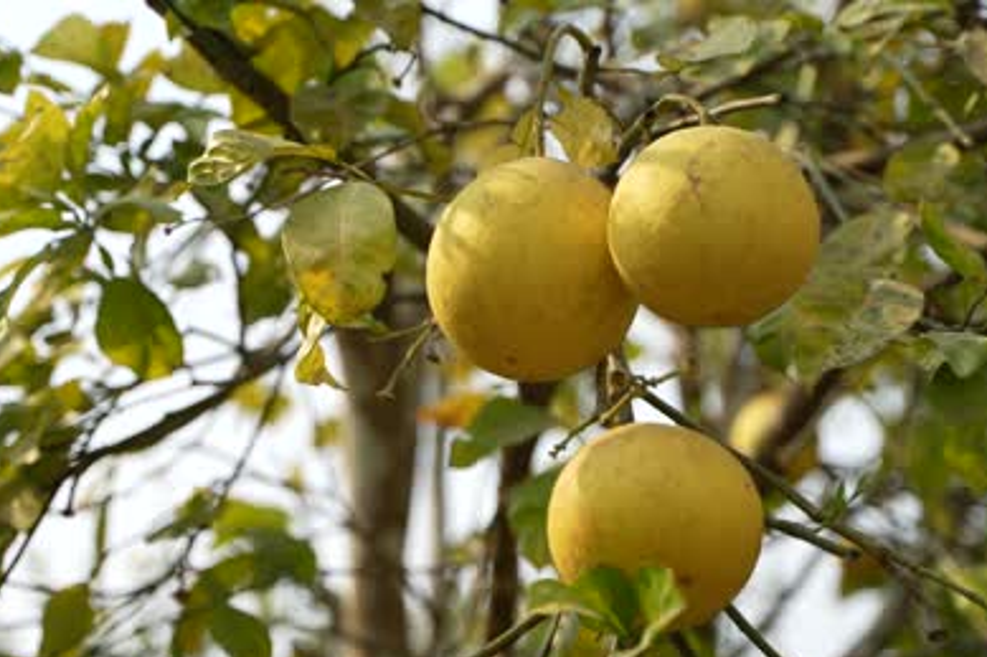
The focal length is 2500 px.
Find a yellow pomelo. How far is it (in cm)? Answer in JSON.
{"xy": [529, 272], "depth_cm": 132.5}
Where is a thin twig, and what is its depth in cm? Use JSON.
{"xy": [813, 539], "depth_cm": 143.2}
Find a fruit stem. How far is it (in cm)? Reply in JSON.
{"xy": [551, 69], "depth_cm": 146.6}
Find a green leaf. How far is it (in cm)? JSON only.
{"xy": [843, 300], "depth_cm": 160.7}
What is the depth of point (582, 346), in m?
1.356
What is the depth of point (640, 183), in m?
1.326
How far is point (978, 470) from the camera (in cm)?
152.1
